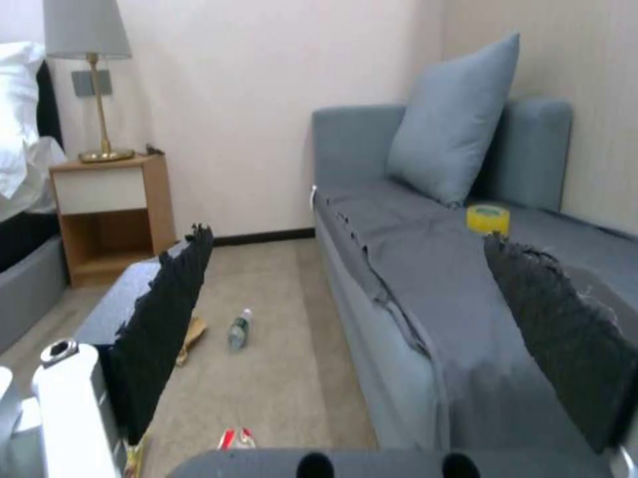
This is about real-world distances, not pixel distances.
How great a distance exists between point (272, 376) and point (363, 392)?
297 mm

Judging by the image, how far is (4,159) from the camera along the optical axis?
44.74 inches

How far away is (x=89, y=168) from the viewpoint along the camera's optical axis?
1431 mm

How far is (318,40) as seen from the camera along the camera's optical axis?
1.779 meters

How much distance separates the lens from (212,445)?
80.1 cm

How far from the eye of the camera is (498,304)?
0.617 meters

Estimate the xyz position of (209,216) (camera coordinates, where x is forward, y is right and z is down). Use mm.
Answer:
(1894, -648, -106)

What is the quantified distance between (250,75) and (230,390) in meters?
1.307

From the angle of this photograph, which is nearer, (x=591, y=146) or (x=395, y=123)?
(x=591, y=146)

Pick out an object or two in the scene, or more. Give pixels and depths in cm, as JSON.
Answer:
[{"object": "bottle", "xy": [238, 328], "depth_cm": 111.8}]

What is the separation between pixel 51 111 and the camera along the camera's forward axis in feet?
5.359

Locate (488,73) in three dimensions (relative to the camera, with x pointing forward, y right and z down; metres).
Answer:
(1.149, 0.604, -0.449)

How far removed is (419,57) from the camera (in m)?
1.867

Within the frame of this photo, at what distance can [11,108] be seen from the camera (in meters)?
1.414

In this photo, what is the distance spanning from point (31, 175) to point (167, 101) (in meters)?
0.696

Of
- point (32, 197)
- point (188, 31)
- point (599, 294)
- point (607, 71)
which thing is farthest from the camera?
point (188, 31)

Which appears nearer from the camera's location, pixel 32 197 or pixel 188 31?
pixel 32 197

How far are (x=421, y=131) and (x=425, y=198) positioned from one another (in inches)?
10.01
